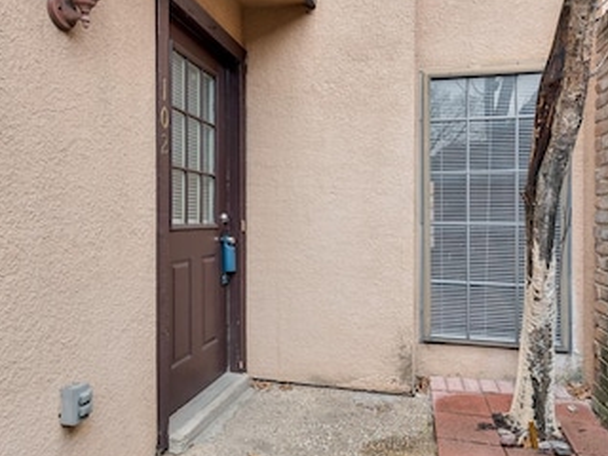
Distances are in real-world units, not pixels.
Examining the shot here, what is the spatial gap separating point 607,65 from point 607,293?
1240mm

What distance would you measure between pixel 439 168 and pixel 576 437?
1.80 m

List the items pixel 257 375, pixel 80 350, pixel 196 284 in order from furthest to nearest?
pixel 257 375 > pixel 196 284 > pixel 80 350

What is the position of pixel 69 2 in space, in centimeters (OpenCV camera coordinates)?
(-83, -80, 177)

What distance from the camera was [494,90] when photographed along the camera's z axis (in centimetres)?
348

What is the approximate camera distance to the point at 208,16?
116 inches

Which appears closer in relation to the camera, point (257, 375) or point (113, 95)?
point (113, 95)

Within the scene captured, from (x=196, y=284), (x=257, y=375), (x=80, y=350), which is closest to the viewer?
(x=80, y=350)

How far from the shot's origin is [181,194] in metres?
2.87

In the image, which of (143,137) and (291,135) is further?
(291,135)

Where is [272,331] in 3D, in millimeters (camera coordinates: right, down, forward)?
(-224, 719, 3584)

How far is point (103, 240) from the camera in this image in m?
2.03

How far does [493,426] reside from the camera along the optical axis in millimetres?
2769

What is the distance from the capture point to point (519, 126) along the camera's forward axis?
3433 mm

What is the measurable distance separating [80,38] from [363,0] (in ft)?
6.99

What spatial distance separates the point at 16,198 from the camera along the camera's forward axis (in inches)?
63.3

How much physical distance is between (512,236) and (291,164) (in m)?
1.56

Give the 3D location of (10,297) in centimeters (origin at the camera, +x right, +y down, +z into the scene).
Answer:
(-93, 22, 159)

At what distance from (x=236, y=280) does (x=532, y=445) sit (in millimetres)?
2004

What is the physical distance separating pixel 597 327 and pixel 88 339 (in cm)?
266

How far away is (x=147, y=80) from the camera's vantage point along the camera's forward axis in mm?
2305

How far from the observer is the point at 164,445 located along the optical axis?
8.20ft
